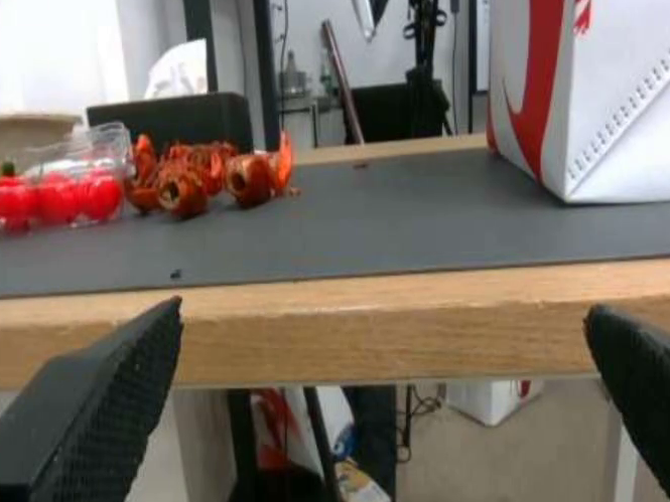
1. How far is the spot at pixel x=121, y=422 to the spot at pixel x=579, y=168? [inches] Tell me briefly.
Straight line: 9.6 inches.
2. Find the depth of the spot at pixel x=579, y=168. [inches] Tell me briefly.
That's 10.1 inches.
3. How far back from the lens is the spot at pixel x=119, y=437? [inches] Tell me briefly.
3.6 inches.
4. Find the depth of the spot at pixel x=152, y=26. [inches] Tell me briefly.
Its depth is about 36.8 inches.
5. Tell me if the spot at pixel x=121, y=422 is beyond 8.1 inches from the camera. True or false?
false
6. Judging from the image, how far is the spot at pixel x=650, y=11 from the spot at pixel x=119, y=437? [inches] Tell me briefly.
Roughly 10.6 inches in a straight line.
7. Is it more than 10 inches from the camera to the spot at pixel x=484, y=249? True or false?
false
8. What's the camera depth reading for the spot at pixel x=650, y=11? [inches] Tell me briefly.
Estimated at 9.4 inches.
